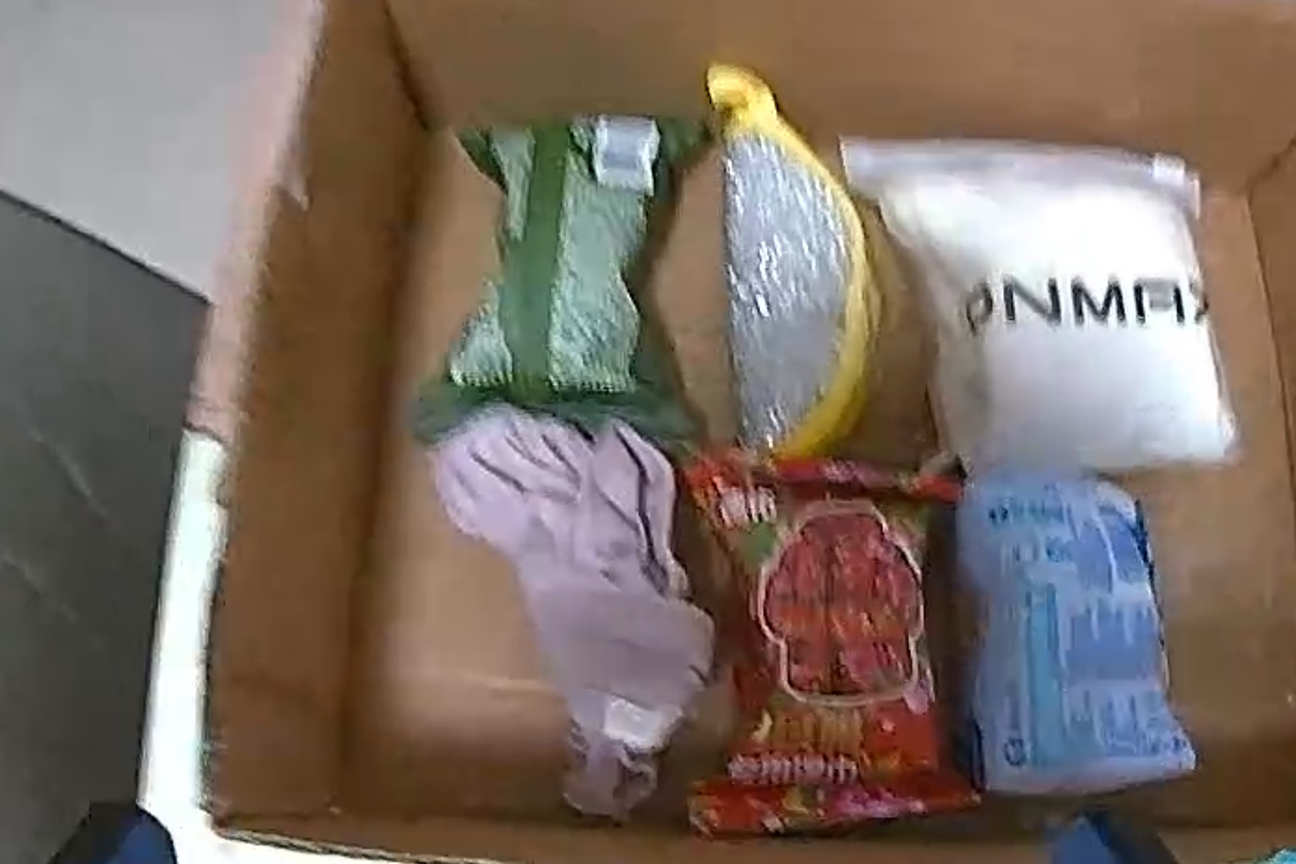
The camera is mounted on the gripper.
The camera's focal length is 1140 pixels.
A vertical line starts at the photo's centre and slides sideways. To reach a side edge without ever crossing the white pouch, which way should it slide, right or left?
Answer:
Left
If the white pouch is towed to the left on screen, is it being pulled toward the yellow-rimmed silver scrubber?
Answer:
Yes
